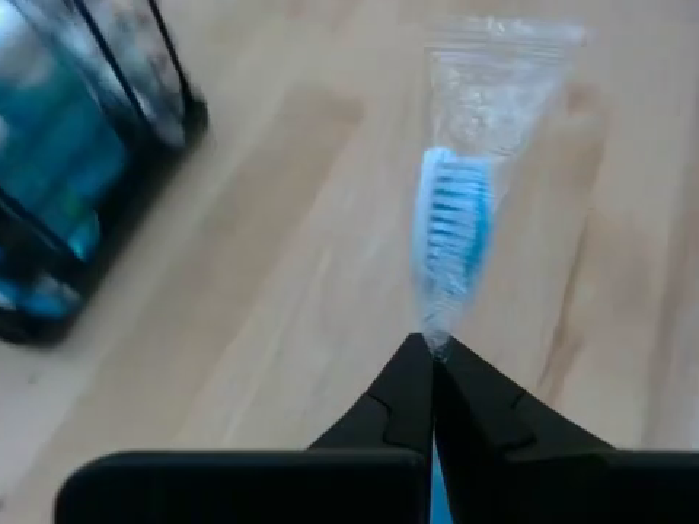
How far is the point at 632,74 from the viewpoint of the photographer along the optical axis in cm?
28.5

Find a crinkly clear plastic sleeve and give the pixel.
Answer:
[487,88]

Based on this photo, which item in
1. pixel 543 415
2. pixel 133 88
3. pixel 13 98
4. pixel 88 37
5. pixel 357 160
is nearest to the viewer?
pixel 543 415

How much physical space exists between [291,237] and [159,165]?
8.0cm

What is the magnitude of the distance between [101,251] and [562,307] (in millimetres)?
223

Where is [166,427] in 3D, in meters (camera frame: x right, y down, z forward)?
(-0.077, 0.070, 0.203)

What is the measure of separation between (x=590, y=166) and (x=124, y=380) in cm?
26.0

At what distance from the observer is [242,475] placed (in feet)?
0.117

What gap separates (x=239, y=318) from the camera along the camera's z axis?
223mm

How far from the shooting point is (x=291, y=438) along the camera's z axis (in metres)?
0.199

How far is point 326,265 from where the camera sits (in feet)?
0.766

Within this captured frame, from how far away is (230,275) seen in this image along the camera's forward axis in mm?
233

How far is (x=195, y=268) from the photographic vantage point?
0.770 ft

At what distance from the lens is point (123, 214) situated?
0.238m

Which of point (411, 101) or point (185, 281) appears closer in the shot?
point (185, 281)

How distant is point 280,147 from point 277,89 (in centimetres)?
4.4

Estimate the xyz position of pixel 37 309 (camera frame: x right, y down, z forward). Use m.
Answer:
(-0.130, 0.020, 0.205)

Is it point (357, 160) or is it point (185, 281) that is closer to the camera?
point (185, 281)
